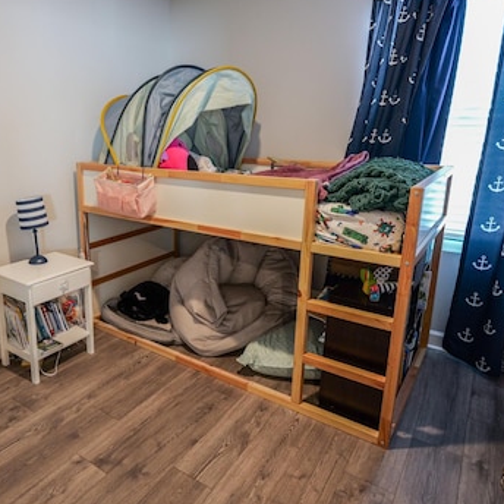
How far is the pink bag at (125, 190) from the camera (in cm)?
222.1
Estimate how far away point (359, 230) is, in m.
1.667
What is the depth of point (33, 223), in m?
2.182
